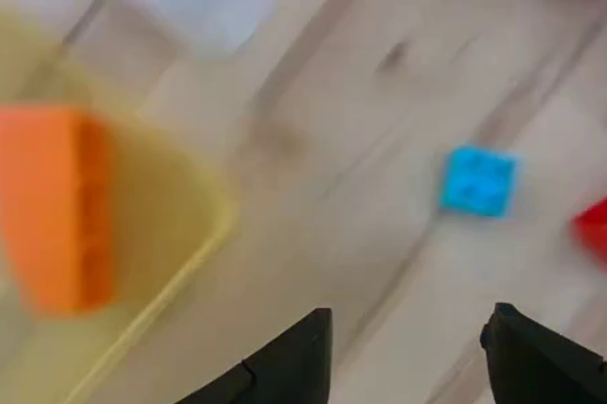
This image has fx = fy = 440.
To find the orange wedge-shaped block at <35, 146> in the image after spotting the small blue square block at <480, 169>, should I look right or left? Left.
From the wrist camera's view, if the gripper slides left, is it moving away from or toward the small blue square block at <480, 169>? Away from.
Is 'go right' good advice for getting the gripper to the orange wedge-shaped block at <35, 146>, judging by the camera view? No.
